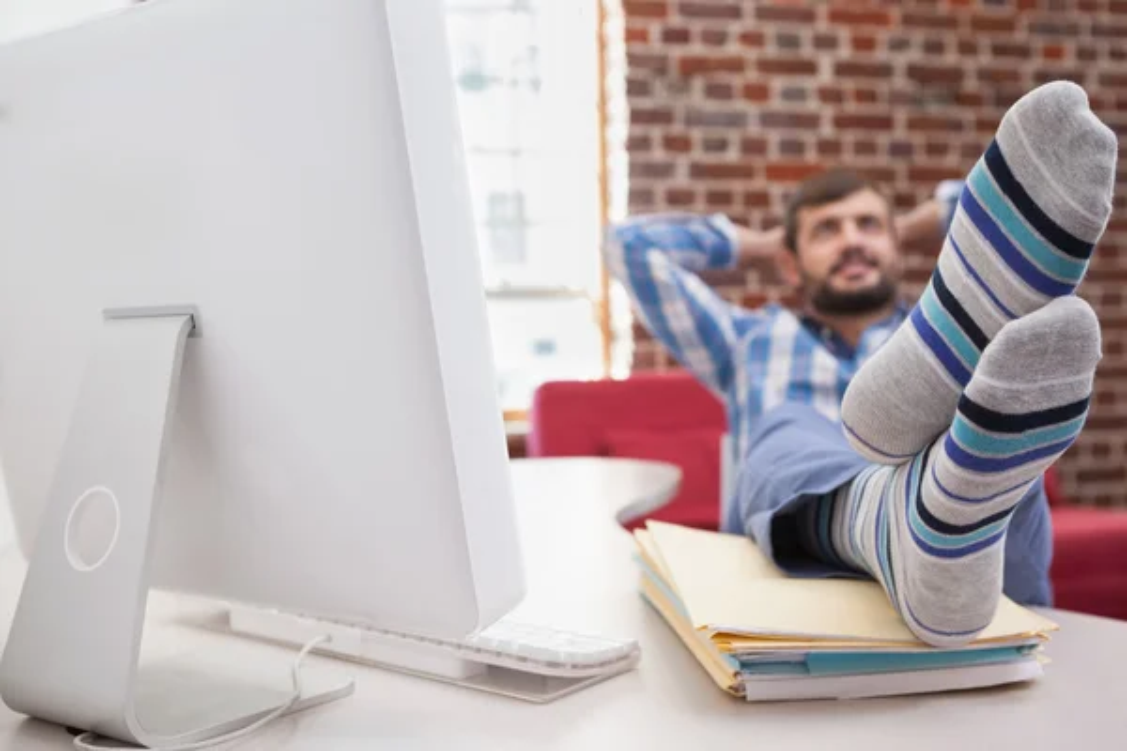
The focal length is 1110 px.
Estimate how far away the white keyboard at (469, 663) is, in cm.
74.2
